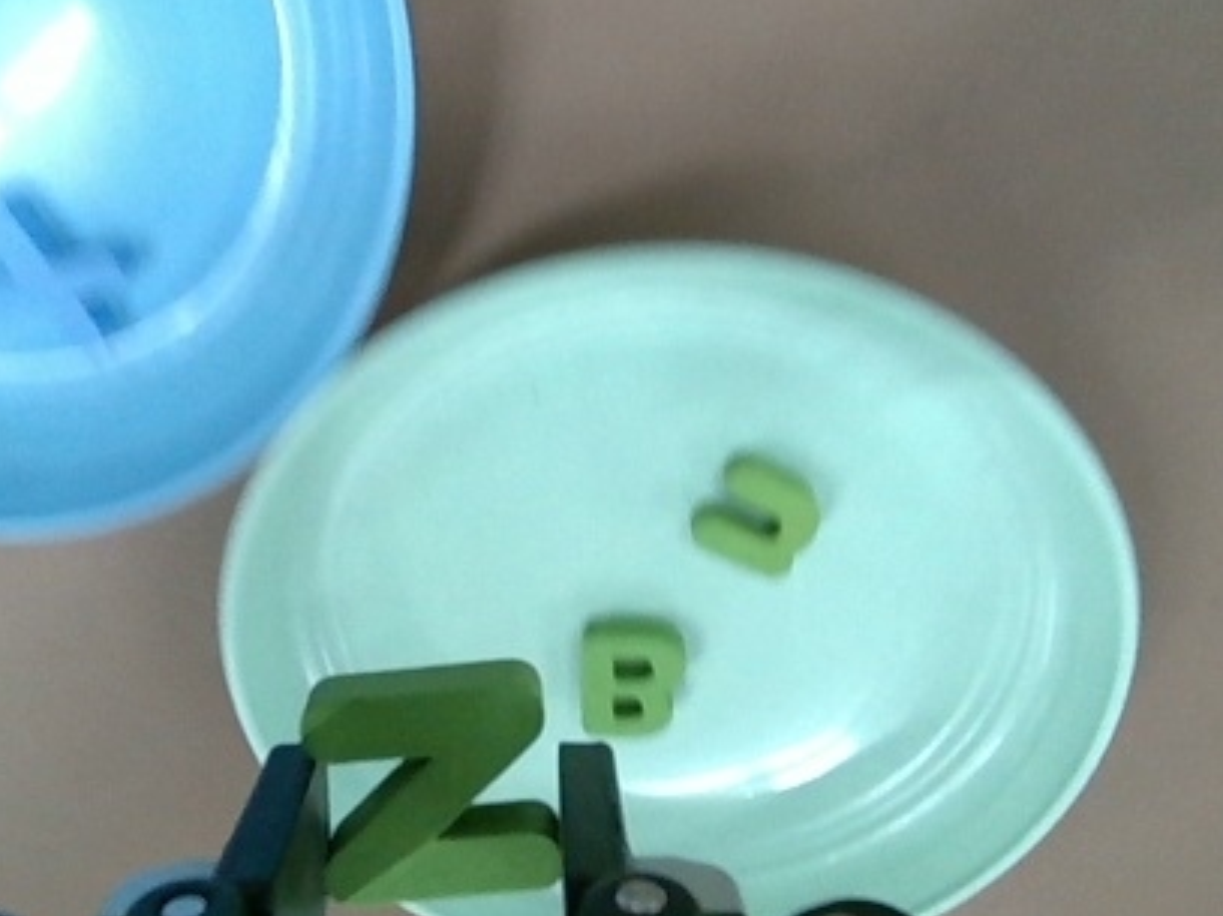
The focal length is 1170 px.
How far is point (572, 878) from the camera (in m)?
0.124
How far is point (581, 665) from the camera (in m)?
0.274
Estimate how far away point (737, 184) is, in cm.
23.6
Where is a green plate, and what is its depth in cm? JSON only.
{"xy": [893, 710], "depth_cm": 28.3}
